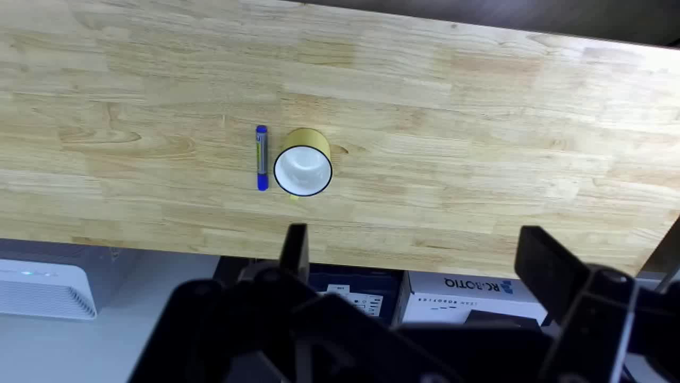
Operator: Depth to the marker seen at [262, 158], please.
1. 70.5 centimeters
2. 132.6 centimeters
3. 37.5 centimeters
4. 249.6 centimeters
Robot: 1. 70.5 centimeters
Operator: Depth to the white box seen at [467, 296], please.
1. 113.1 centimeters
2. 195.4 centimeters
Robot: 1. 113.1 centimeters
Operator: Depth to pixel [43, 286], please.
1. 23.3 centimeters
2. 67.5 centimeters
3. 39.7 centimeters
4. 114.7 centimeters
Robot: 4. 114.7 centimeters
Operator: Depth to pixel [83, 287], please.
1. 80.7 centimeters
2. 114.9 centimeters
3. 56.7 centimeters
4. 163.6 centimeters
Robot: 2. 114.9 centimeters
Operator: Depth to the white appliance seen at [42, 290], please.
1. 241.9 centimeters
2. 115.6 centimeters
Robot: 2. 115.6 centimeters
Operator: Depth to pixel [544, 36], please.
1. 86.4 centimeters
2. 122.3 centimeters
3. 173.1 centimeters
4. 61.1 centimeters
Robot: 4. 61.1 centimeters
